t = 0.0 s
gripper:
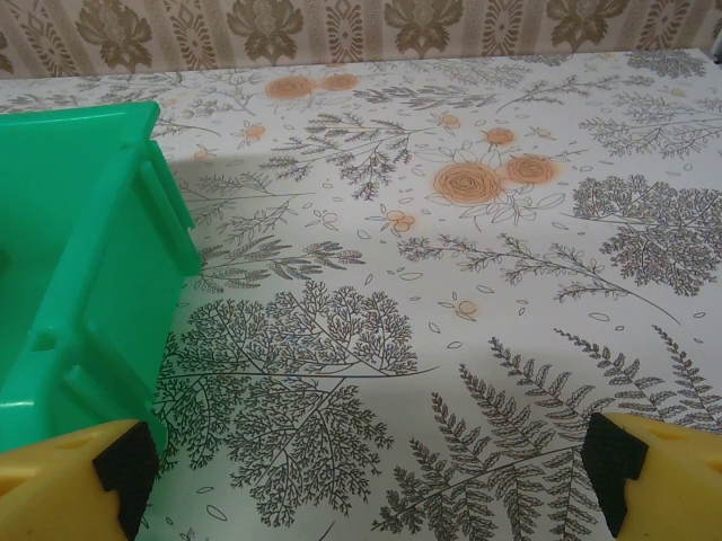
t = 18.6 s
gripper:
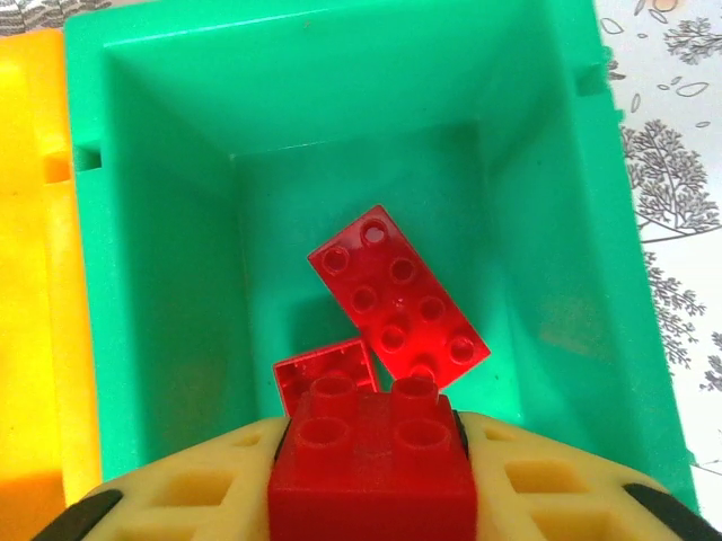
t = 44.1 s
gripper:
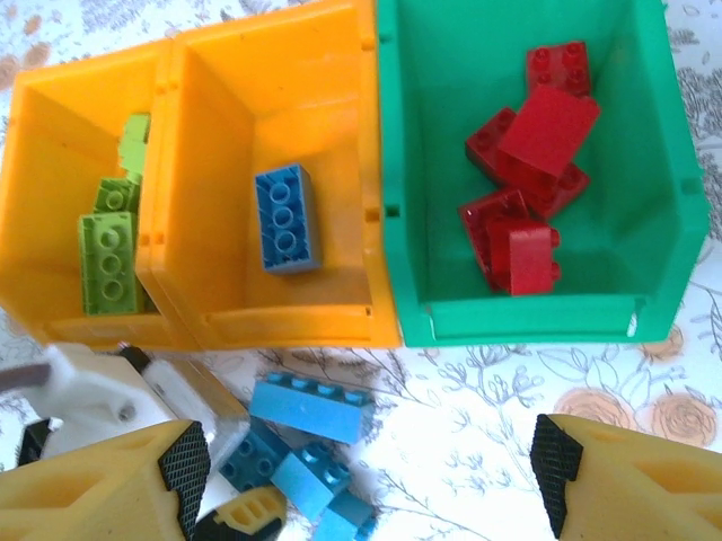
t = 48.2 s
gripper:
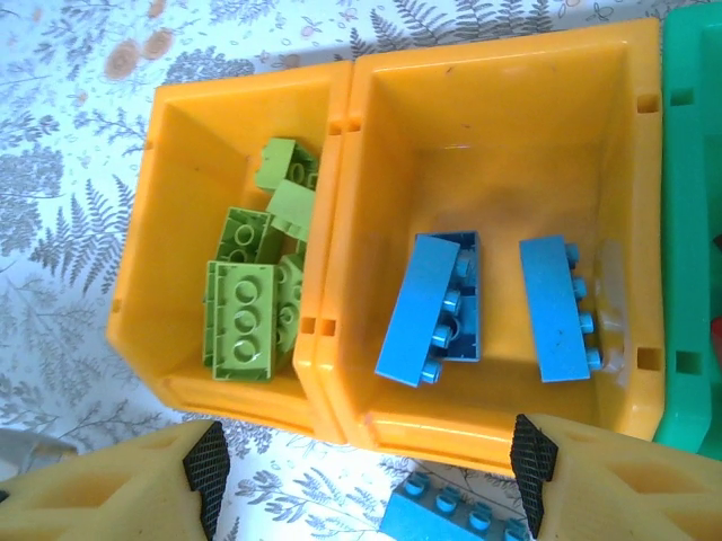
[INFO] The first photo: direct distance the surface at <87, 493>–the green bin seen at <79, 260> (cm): 8.2
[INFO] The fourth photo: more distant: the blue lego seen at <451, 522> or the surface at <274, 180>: surface at <274, 180>
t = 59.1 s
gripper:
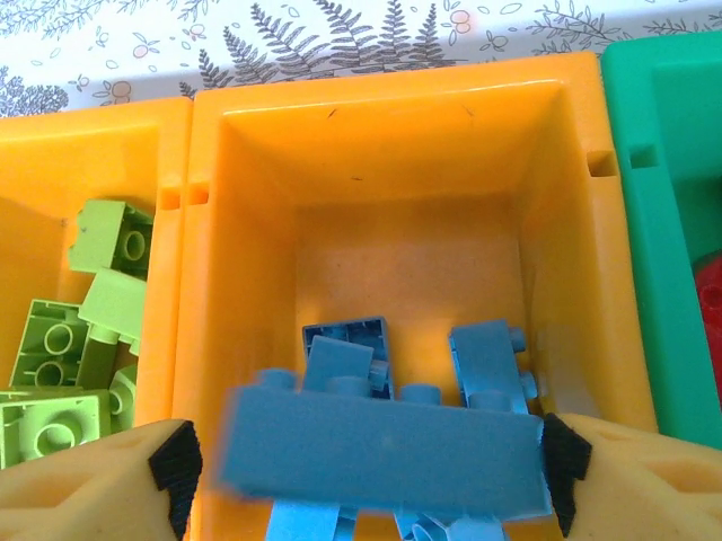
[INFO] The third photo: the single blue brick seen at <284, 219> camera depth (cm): 27.3
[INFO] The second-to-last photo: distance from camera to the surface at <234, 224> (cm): 27.7
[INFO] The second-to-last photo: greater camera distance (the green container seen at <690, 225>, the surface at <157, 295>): surface at <157, 295>
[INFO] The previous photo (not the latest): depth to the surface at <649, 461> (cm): 7.0
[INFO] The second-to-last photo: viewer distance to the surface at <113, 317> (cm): 22.4
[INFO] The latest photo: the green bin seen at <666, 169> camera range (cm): 11.1
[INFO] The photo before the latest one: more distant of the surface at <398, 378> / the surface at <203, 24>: surface at <203, 24>
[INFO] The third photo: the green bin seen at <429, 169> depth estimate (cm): 27.2
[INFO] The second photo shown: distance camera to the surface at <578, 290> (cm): 10.4
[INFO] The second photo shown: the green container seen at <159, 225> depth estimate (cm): 11.8
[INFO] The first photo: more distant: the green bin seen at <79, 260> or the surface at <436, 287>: surface at <436, 287>
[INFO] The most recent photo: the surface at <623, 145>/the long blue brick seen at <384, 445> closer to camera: long blue brick seen at <384, 445>
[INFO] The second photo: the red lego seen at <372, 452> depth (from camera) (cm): 7.1
